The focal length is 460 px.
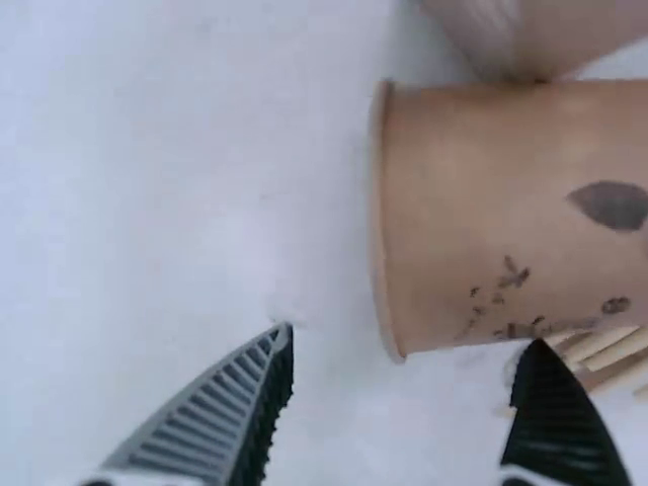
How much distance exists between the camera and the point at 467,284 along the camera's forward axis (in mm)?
101

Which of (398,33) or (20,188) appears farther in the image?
(20,188)

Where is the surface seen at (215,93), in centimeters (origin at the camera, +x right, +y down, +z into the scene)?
(-3.9, -5.7, 18.1)

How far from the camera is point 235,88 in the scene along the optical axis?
0.179 metres

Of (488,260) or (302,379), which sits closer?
(488,260)

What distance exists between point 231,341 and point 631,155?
0.566ft

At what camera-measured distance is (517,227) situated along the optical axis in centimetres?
9.4

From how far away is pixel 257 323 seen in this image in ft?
0.685

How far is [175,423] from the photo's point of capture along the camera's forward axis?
0.302ft

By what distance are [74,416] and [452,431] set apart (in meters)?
0.199

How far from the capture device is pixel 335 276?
0.192m

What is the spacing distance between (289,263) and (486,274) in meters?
0.108

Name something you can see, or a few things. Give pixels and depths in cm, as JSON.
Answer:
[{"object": "cup", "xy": [505, 204], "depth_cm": 9.4}]

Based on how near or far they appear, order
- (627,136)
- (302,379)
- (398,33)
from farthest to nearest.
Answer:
(302,379), (398,33), (627,136)

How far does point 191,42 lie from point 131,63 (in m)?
0.028

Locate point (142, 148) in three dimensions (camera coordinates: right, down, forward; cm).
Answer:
(-7.3, -3.8, 19.5)

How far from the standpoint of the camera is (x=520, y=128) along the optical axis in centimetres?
9.7

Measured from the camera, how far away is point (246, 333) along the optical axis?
212 mm
